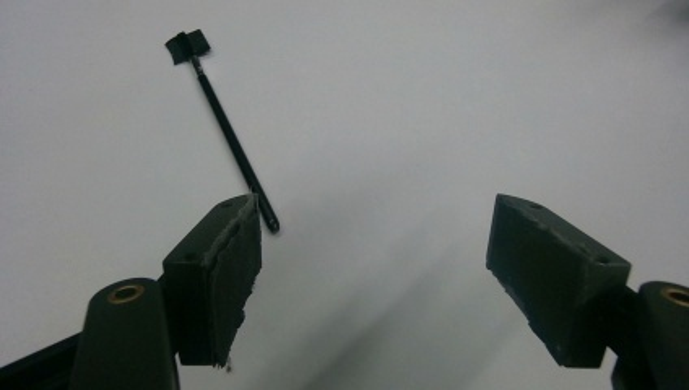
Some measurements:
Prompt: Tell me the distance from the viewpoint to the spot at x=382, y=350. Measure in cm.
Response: It's roughly 13 cm from the lens.

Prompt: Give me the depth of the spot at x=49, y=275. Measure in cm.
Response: Around 15 cm.

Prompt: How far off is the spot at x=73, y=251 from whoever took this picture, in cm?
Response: 15 cm from the camera.

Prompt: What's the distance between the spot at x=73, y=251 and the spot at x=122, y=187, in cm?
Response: Roughly 4 cm.

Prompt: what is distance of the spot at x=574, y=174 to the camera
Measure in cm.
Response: Looks like 18 cm.

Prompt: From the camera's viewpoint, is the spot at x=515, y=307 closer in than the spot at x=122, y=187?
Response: Yes.

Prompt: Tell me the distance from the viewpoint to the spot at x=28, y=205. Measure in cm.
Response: Its depth is about 17 cm.

